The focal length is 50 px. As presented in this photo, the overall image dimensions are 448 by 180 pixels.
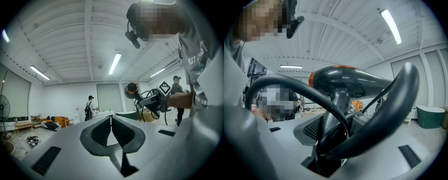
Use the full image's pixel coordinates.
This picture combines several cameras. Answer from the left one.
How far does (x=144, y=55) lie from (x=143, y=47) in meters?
0.294

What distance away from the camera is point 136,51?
5.345 feet

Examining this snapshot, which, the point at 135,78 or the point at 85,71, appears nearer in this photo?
the point at 85,71

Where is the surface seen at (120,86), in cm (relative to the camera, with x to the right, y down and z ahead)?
(61.7, -22.7, 372.5)

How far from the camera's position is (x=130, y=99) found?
12.172 feet

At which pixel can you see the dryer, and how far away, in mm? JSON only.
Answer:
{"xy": [132, 90], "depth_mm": 265}

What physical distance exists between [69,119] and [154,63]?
5639 millimetres

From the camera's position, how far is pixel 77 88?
9.358ft

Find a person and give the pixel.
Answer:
(91, 106)

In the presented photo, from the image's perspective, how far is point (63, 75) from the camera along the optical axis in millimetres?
2176

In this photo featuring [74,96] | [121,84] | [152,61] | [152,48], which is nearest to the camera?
[152,48]

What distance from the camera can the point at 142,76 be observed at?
3641 millimetres

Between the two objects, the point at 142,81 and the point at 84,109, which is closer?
the point at 84,109

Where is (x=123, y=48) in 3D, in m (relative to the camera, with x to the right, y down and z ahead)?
(0.391, -1.387, 1.462)

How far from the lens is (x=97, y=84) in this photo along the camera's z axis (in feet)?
10.906

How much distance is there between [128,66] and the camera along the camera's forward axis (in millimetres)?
2471

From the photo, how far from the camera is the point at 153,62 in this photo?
7.095 ft

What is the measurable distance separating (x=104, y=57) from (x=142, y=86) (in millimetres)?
3994

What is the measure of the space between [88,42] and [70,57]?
0.911m
